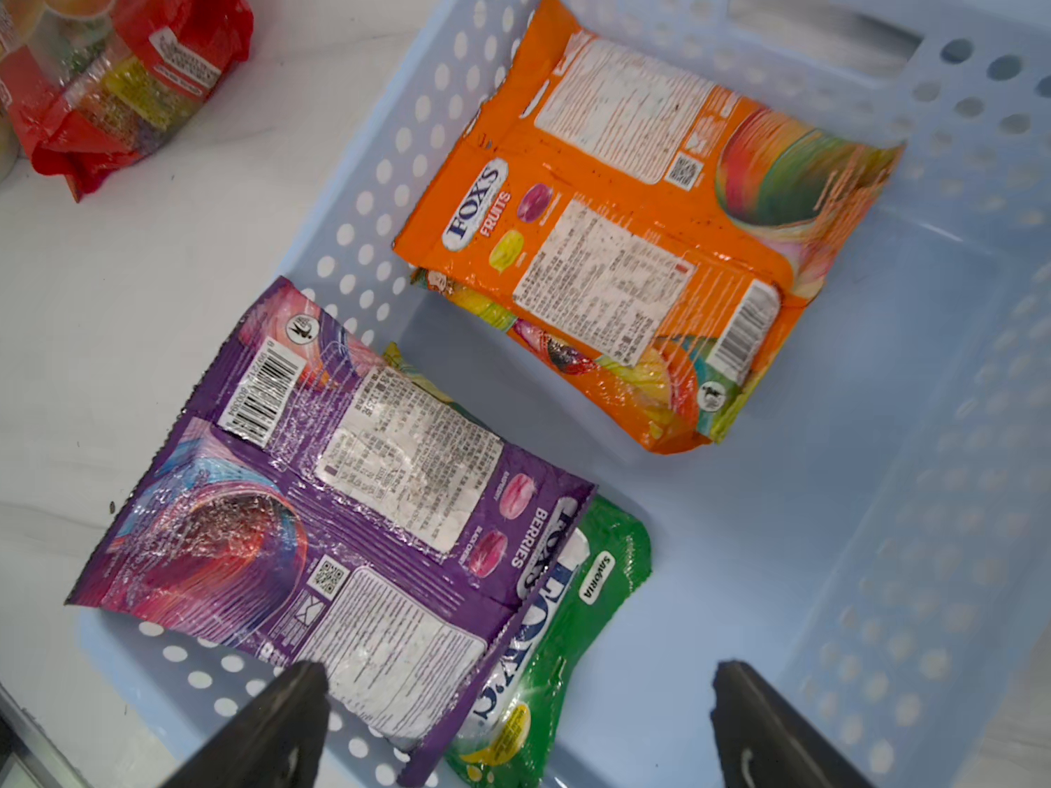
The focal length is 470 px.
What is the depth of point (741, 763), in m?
0.09
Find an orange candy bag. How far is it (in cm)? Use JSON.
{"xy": [638, 216], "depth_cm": 19.4}
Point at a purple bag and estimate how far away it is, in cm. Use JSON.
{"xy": [335, 525], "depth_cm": 18.2}
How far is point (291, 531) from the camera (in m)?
0.18
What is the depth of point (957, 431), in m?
0.18
